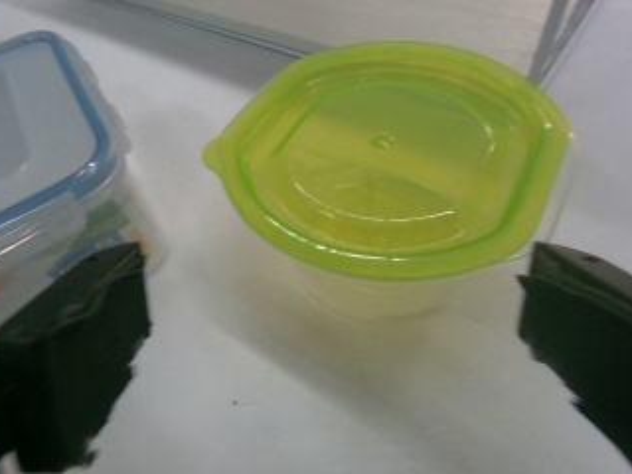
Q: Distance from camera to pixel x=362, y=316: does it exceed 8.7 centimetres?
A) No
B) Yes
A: B
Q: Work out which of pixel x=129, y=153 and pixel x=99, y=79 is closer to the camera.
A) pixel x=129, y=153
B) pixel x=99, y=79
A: A
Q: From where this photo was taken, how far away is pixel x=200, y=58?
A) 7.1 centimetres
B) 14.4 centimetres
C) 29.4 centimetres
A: C
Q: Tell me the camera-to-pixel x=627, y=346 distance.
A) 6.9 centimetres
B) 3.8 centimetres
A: A
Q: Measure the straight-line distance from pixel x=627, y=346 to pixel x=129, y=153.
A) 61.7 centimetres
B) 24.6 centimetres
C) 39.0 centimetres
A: B
